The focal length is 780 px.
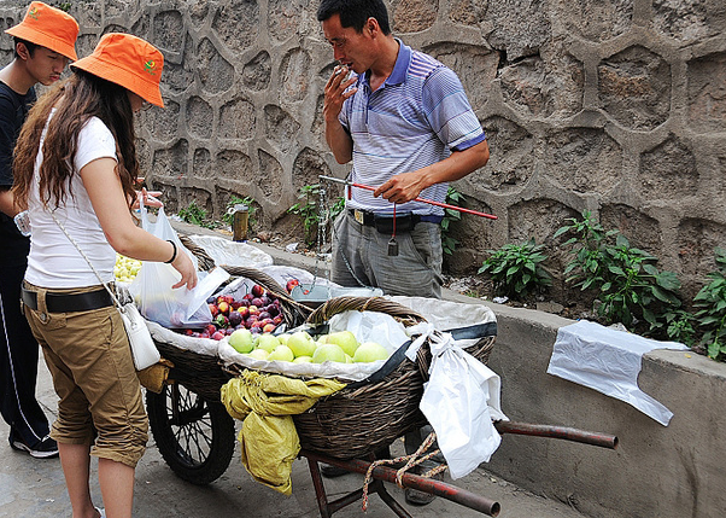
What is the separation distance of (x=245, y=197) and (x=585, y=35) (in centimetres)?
314

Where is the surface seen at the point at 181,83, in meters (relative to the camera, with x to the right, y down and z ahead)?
(-1.54, -1.48, 6.57)

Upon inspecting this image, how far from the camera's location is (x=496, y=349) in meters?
3.62

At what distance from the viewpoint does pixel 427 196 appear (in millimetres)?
3321

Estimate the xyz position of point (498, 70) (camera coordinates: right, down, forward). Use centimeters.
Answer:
(72, -100, 416)

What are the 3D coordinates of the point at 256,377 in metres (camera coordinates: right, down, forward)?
(-0.34, 0.37, 2.45)

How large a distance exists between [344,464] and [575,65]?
2.31 m

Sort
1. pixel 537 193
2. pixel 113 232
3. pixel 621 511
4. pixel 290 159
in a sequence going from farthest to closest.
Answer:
pixel 290 159
pixel 537 193
pixel 621 511
pixel 113 232

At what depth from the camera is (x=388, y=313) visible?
262 centimetres

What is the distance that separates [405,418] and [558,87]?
81.7 inches

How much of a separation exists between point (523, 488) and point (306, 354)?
4.97ft

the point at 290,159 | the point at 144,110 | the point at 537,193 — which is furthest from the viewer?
the point at 144,110

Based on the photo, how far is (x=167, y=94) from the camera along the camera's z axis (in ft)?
22.3

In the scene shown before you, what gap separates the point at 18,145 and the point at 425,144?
1562 mm

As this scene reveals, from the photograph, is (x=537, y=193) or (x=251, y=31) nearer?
(x=537, y=193)

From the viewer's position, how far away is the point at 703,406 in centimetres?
290

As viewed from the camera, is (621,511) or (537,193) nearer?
(621,511)

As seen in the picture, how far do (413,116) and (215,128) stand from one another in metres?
3.41

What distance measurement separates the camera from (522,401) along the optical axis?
350cm

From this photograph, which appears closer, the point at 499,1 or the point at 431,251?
the point at 431,251

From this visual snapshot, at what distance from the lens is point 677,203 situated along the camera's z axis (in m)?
3.50

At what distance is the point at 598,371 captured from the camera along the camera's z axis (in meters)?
3.18

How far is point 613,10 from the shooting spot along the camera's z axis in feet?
11.9
